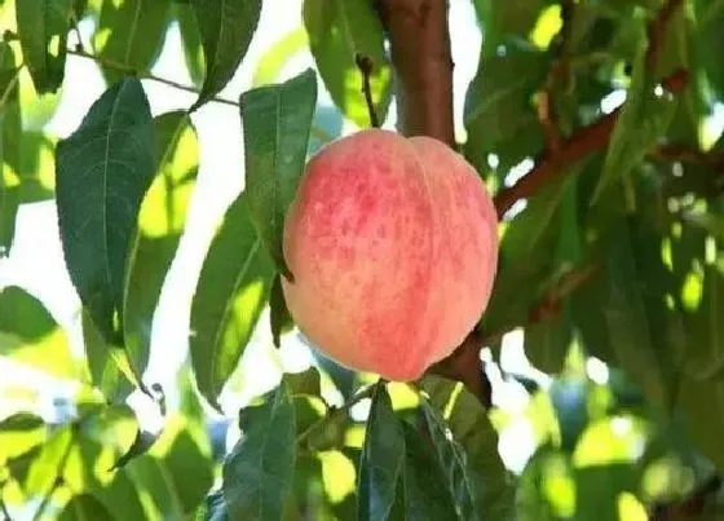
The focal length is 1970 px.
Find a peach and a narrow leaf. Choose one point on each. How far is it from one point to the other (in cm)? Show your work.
Peach: pixel (388, 251), depth ≈ 60.3 cm
Narrow leaf: pixel (105, 197), depth ≈ 57.0 cm
Difference across the image ≈ 8.4 cm
Depth difference = 60.3 − 57.0 = 3.3 cm
Straight-line distance = √(difference across the image² + depth difference²) = √(8.4² + 3.3²) = 9.0 cm
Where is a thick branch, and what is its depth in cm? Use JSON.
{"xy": [572, 151], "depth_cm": 76.9}
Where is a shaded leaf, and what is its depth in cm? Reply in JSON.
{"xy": [159, 230], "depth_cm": 67.4}
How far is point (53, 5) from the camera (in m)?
0.571
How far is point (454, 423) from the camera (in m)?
0.687
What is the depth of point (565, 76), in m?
0.790
